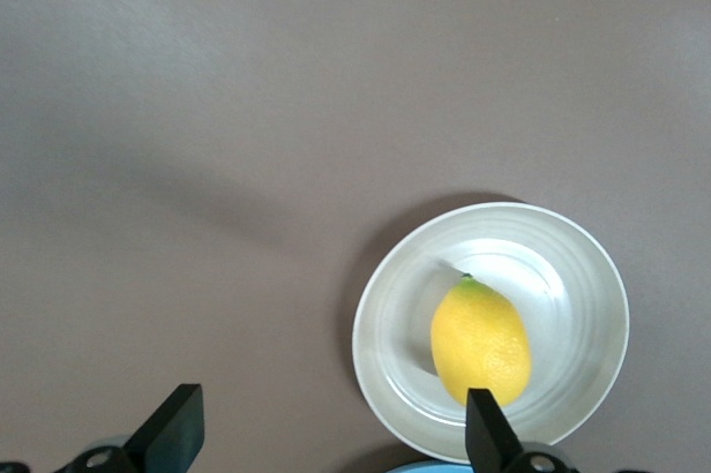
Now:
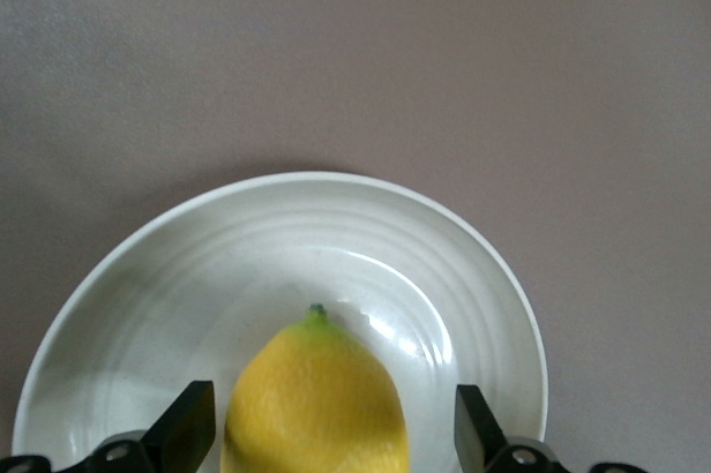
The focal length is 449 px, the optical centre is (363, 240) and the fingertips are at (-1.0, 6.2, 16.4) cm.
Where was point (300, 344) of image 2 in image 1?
[461, 295]
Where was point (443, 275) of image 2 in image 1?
[553, 244]
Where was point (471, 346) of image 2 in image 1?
[576, 284]
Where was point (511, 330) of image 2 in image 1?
[601, 273]
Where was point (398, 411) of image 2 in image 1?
[519, 322]
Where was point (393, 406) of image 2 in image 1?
[515, 320]
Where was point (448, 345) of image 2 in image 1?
[561, 285]
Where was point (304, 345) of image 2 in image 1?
[463, 296]
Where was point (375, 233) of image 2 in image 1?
[509, 227]
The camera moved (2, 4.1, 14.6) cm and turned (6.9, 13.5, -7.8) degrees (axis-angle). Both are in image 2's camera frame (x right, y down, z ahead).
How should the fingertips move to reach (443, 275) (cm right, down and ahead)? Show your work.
Match in image 1: (553, 244)
Lens distortion: small
Without the rotation = (553, 244) rotated by (-6.9, -13.5, 7.8) degrees = (433, 314)
Disparity in y = 314 − 275 = 39 px
Pixels from centre = 314 − 240 = 74 px
Depth = (focal length × move down − pixels from centre × move ahead) / disparity = (449 × 4.1 − 74 × 14.6) / 39 = (1840.9 − 1080.4) / 39 = 760.5 / 39 = 19.5 cm
Right of the camera = (x − centre x) × depth / focal length = (443 − 363) × 19.5 / 449 = 3.5 cm
Down from the camera = (y − centre y) × depth / focal length = (275 − 240) × 19.5 / 449 = 1.5 cm
Offset = (right, down, depth) − fingertips = (3.5, 1.5, 19.5) − (-1.0, 6.2, 16.4) = (4.5, -4.7, 3.1) cm
Would the fingertips close on that exact spot? no
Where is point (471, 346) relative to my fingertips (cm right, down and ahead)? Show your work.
Match in image 1: (576, 284)
Lens distortion: small, but the parallax is too slight for a reliable depth
Depth by eye ≈ 19.9 cm
Right of the camera = (x − centre x) × depth / focal length = (471 − 363) × 19.9 / 449 = 4.8 cm
Down from the camera = (y − centre y) × depth / focal length = (346 − 240) × 19.9 / 449 = 4.7 cm
Offset = (right, down, depth) − fingertips = (4.8, 4.7, 19.9) − (-1.0, 6.2, 16.4) = (5.8, -1.5, 3.5) cm
Would the fingertips close on that exact spot? no
